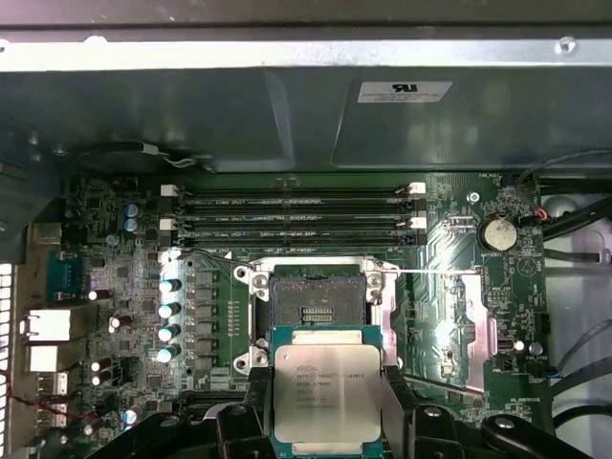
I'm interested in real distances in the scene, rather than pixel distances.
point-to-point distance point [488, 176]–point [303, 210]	120 mm
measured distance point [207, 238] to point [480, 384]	170 mm
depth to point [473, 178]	240 mm
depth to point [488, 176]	240 mm
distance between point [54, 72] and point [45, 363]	177 mm
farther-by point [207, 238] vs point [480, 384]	56 mm
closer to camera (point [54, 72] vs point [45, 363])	Point [54, 72]
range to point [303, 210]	237 mm
